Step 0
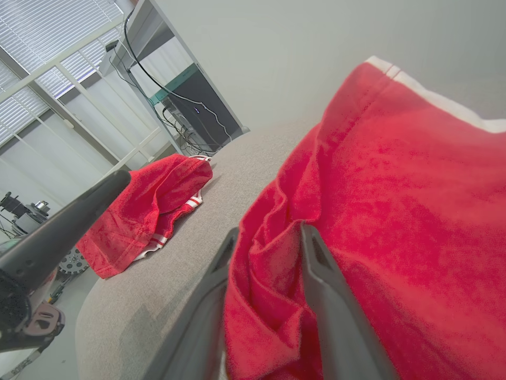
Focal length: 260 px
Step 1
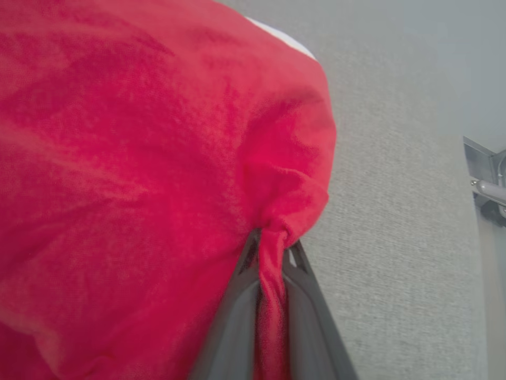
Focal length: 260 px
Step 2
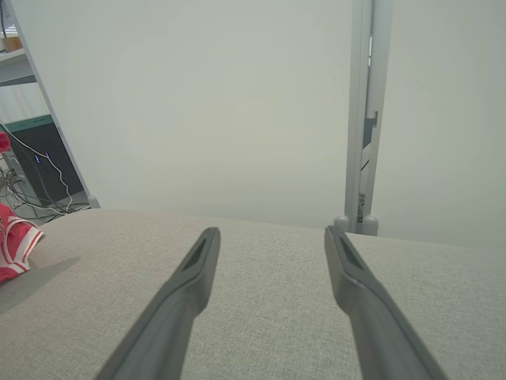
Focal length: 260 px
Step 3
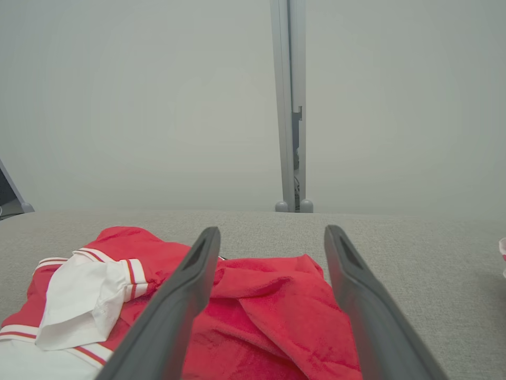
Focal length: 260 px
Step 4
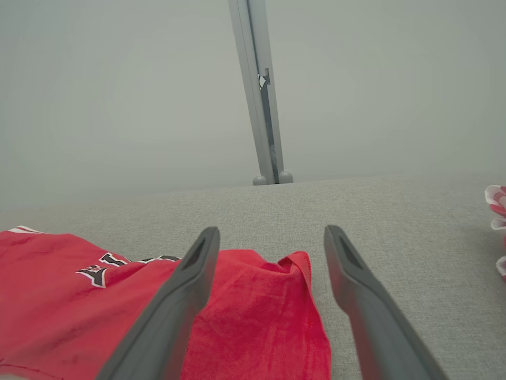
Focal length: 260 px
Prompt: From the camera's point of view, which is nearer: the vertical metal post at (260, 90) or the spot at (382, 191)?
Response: The spot at (382, 191).

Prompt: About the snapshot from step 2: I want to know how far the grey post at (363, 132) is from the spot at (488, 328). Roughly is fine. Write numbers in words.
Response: Forty-seven centimetres.

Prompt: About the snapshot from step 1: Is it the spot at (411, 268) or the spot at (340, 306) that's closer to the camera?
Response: The spot at (340, 306).

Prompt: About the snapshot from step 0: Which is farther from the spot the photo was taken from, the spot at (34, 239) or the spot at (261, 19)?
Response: The spot at (261, 19).

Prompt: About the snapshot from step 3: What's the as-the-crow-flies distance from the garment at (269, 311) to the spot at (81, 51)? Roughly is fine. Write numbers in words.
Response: Eighty-three centimetres.

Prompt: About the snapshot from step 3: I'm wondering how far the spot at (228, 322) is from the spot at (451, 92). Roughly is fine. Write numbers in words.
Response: Sixty-eight centimetres.

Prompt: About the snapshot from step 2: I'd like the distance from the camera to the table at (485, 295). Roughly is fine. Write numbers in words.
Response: Twenty-five centimetres.

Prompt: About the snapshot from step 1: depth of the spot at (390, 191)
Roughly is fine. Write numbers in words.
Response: Seventeen centimetres.

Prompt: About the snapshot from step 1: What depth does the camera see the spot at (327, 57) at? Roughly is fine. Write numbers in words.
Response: Twenty centimetres.

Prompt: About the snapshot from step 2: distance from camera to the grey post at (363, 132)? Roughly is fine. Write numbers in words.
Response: Sixty centimetres.

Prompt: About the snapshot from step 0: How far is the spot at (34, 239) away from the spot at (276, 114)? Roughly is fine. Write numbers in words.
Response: Eighty-five centimetres.

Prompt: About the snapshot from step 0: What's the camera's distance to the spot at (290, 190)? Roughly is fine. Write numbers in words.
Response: Twelve centimetres.

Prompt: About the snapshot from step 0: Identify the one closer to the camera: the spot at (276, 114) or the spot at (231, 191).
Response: The spot at (231, 191).

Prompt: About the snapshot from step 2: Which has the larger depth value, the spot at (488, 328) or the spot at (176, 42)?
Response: The spot at (176, 42).

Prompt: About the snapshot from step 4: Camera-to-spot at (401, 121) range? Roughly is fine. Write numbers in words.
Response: Sixty-two centimetres.

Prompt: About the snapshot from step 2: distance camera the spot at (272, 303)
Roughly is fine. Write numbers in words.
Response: Twenty-seven centimetres.

